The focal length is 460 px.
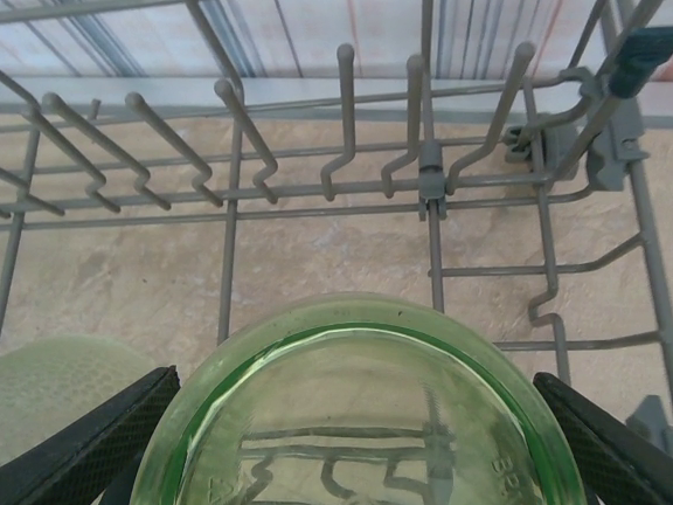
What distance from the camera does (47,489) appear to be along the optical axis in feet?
0.210

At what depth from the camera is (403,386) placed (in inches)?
3.51

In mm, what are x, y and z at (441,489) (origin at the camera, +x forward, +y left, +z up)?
(86, -19, -44)

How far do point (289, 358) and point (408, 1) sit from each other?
20.2 centimetres

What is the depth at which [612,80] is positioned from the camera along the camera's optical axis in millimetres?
118

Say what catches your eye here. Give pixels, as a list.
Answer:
- pale green tumbler [29,395]

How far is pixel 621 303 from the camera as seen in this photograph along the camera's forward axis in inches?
8.12

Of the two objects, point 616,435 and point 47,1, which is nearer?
point 616,435

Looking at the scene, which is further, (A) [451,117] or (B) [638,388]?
(A) [451,117]

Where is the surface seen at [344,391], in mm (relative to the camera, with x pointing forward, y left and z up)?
(89, -2, -27)

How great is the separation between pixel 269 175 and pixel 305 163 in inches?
0.87

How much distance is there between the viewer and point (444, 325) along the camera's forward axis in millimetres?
84

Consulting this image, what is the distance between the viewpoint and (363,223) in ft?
0.776

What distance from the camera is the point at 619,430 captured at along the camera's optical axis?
0.253ft

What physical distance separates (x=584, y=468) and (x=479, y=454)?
0.060 ft

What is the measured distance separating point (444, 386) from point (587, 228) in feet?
0.553

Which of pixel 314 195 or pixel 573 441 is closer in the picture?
pixel 573 441

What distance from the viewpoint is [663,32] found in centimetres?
10.2
